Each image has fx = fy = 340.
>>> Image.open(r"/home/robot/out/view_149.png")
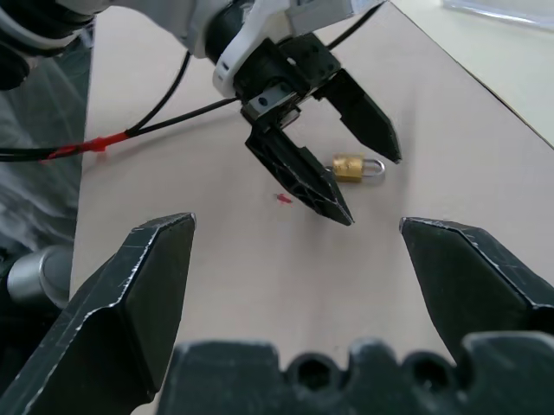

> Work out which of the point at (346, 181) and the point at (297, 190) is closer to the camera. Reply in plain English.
Of the point at (346, 181) and the point at (297, 190), nearest the camera position is the point at (297, 190).
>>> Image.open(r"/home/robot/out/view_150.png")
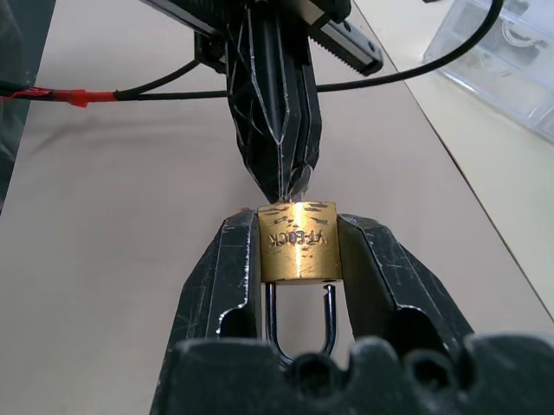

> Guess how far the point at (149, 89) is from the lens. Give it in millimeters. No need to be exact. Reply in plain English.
The point at (149, 89) lies at roughly 301mm from the camera.
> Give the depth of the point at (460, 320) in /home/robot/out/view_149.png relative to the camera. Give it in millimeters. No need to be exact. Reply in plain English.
The depth at the point at (460, 320) in /home/robot/out/view_149.png is 75mm.
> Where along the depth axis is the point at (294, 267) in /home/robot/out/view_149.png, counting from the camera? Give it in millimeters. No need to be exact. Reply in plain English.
In camera coordinates, the point at (294, 267) in /home/robot/out/view_149.png has a depth of 228mm.
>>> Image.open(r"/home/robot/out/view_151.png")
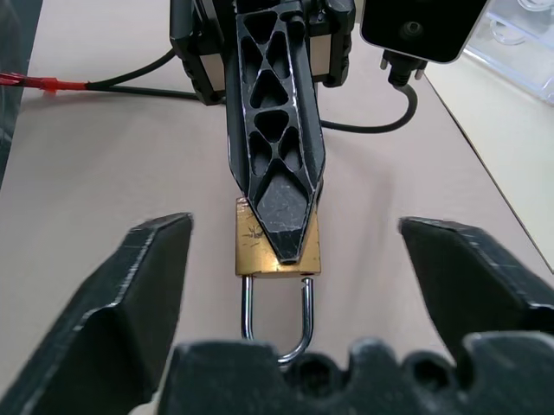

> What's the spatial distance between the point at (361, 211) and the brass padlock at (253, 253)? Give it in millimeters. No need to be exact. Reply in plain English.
The point at (361, 211) and the brass padlock at (253, 253) are 179mm apart.
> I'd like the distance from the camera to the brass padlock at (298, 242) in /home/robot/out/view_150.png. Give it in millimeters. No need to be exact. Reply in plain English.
The camera is separated from the brass padlock at (298, 242) in /home/robot/out/view_150.png by 99mm.
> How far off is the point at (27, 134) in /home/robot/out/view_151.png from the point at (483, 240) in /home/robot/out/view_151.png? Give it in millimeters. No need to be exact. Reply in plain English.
In the real scene, the point at (483, 240) in /home/robot/out/view_151.png and the point at (27, 134) in /home/robot/out/view_151.png are separated by 289mm, point to point.
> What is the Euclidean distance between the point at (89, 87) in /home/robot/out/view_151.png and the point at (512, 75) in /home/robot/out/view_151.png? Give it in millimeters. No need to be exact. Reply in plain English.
The segment joining the point at (89, 87) in /home/robot/out/view_151.png and the point at (512, 75) in /home/robot/out/view_151.png has a length of 441mm.
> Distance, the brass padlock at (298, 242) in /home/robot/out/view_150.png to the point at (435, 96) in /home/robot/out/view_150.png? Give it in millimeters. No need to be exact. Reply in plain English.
Measured in 3D, the distance from the brass padlock at (298, 242) in /home/robot/out/view_150.png to the point at (435, 96) in /home/robot/out/view_150.png is 380mm.
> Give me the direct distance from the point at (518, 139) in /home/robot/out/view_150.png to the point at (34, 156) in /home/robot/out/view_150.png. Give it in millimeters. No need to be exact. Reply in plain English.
From the point at (518, 139) in /home/robot/out/view_150.png to the point at (34, 156) in /home/robot/out/view_150.png it is 475mm.
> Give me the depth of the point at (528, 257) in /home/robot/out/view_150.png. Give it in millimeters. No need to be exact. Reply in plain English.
Measured from the camera, the point at (528, 257) in /home/robot/out/view_150.png is 292mm away.
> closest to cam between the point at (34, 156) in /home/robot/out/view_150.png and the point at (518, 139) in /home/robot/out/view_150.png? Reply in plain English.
Of the point at (34, 156) in /home/robot/out/view_150.png and the point at (518, 139) in /home/robot/out/view_150.png, the shallower in depth is the point at (34, 156) in /home/robot/out/view_150.png.
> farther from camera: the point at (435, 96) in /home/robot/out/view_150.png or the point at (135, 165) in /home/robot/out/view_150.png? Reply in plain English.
Between the point at (135, 165) in /home/robot/out/view_150.png and the point at (435, 96) in /home/robot/out/view_150.png, the one that lies farther from the camera is the point at (435, 96) in /home/robot/out/view_150.png.
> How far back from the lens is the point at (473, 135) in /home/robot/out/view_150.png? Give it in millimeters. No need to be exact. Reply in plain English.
The depth at the point at (473, 135) in /home/robot/out/view_150.png is 374mm.
